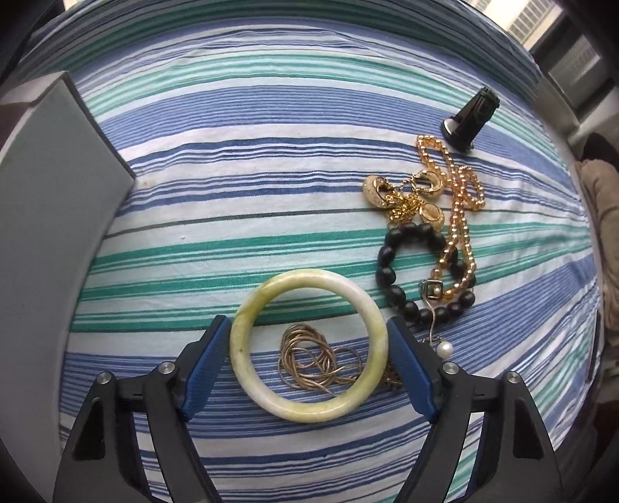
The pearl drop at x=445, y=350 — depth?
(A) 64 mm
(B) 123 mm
(B)

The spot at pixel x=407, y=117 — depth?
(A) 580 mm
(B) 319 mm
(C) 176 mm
(C)

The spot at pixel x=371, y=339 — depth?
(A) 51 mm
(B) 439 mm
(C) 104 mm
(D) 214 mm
(C)

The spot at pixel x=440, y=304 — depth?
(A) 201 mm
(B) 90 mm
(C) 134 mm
(C)

